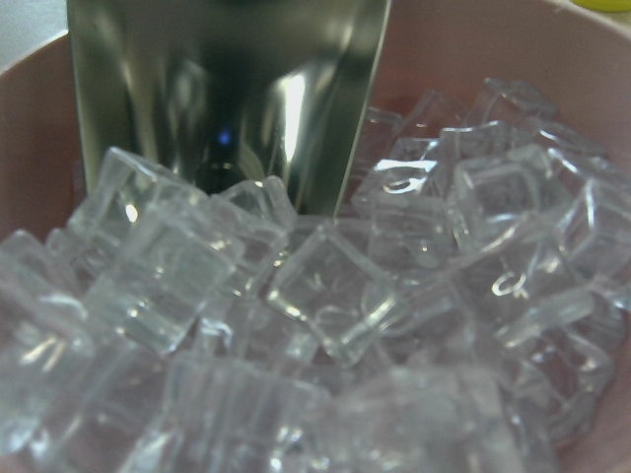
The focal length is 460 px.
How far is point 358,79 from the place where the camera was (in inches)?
5.67

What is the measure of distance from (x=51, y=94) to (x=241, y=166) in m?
0.066

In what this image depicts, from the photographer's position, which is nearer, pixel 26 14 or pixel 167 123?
pixel 167 123

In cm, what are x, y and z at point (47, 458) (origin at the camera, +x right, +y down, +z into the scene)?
(-5.0, 4.1, 8.5)

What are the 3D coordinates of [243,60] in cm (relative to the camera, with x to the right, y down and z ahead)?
(-2.2, -5.5, 14.1)

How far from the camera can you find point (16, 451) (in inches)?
3.31

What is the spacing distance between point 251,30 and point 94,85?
53 millimetres

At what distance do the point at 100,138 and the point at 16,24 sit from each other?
0.294m

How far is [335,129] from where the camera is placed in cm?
14.7

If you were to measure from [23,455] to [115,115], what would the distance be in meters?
0.102

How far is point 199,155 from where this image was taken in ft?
0.497

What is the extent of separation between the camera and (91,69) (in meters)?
0.142

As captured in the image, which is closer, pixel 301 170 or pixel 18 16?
pixel 301 170

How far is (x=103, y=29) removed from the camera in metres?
0.137

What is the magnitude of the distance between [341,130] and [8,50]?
30.6cm

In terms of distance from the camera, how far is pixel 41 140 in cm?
15.1

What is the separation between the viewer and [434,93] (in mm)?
177

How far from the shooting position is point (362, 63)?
143mm

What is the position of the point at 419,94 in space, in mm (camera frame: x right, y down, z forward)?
(41, -57, 180)

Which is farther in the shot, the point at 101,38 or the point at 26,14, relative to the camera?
the point at 26,14
